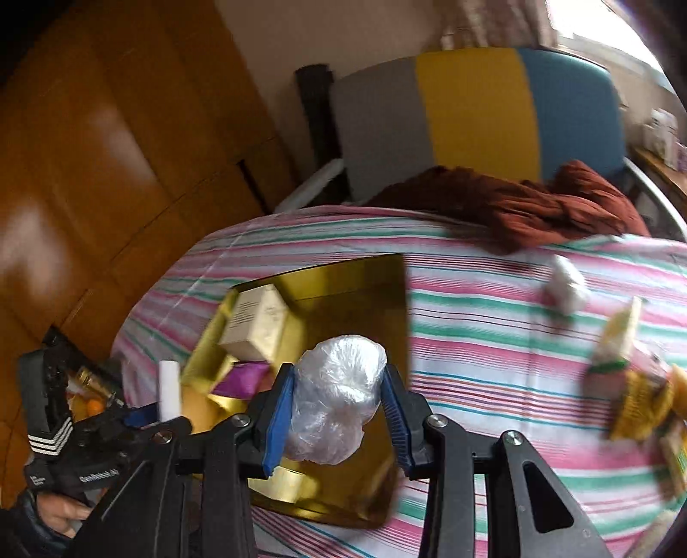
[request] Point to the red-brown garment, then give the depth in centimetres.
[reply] (515, 201), 29.9 cm
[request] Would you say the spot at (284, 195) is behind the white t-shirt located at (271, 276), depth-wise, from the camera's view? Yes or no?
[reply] No white t-shirt in view, so I can't say.
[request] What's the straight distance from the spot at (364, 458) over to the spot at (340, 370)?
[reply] 15.1 cm
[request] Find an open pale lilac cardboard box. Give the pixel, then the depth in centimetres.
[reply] I can't find the open pale lilac cardboard box in this picture.
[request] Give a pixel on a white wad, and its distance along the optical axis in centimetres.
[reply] (564, 285), 21.4 cm
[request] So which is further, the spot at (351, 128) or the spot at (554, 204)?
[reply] the spot at (351, 128)
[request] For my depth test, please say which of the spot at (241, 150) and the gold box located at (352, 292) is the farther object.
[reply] the spot at (241, 150)
